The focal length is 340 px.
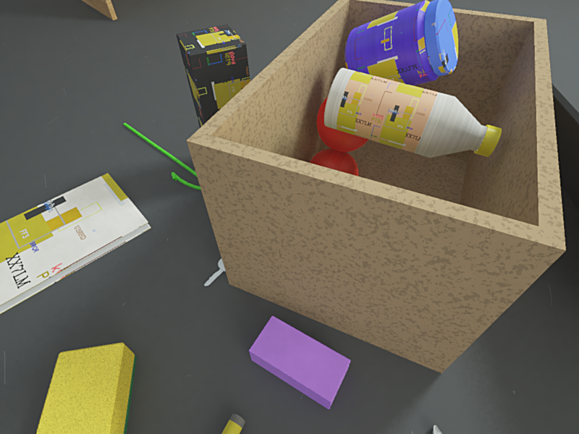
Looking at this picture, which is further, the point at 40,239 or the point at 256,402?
the point at 40,239

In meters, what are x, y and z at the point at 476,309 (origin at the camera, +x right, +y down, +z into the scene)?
(0.143, 0.070, 0.259)

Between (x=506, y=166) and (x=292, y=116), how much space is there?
9.28 inches

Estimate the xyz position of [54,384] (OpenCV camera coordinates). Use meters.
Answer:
(-0.221, 0.158, 0.320)

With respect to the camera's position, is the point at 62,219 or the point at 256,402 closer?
the point at 256,402

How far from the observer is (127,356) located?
1.148 feet

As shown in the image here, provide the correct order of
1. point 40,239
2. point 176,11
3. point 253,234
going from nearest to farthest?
point 253,234 < point 40,239 < point 176,11

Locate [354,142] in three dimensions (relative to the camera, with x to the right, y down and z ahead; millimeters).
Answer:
(85, -96, 440)

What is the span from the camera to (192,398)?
34.5cm

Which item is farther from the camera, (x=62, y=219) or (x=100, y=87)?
(x=100, y=87)

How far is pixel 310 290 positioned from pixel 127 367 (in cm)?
20.3

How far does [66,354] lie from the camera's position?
33.8 cm

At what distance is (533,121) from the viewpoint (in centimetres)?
28.2

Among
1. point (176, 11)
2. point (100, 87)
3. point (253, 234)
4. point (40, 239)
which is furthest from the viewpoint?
point (176, 11)

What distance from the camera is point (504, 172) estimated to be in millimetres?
320

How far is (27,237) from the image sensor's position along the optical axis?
472 millimetres

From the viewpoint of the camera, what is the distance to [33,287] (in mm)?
423

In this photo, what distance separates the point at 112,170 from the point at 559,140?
0.672 metres

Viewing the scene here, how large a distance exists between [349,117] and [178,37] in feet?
0.828

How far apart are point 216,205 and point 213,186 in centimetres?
2.5

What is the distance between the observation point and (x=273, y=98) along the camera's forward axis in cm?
35.3

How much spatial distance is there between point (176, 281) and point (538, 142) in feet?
1.319

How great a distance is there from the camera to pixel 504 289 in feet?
0.762
